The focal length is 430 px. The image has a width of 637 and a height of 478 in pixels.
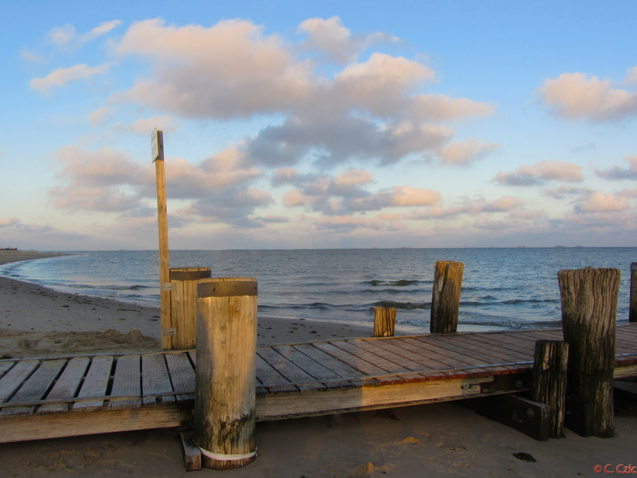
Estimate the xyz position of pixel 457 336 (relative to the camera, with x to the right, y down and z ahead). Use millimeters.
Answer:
(2036, 1429, 6197)

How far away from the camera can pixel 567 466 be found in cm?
368

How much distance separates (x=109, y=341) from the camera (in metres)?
8.06

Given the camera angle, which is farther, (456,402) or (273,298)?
(273,298)

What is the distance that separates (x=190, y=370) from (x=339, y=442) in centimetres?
163

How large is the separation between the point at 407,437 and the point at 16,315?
10969 mm

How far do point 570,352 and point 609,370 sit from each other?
38cm

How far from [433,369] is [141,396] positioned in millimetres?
2767

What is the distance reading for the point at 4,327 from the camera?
9.17 meters

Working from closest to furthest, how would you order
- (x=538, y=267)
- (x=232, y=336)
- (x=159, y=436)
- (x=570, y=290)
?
1. (x=232, y=336)
2. (x=159, y=436)
3. (x=570, y=290)
4. (x=538, y=267)

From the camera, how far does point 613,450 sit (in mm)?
4037

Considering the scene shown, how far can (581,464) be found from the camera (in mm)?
3729

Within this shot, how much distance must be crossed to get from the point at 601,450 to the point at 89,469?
180 inches

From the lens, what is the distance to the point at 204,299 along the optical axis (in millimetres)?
3257

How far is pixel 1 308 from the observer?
12.1m

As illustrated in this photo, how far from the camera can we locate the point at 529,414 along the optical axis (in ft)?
13.9

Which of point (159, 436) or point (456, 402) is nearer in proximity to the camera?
point (159, 436)

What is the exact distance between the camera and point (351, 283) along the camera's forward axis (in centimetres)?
2856

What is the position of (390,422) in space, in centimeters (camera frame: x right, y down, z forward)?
(77, 195, 451)

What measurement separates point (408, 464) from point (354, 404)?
0.69m

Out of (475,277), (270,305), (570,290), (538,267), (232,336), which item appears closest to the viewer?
(232,336)

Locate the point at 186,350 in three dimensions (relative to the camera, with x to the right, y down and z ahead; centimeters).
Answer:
(-159, 134, 513)
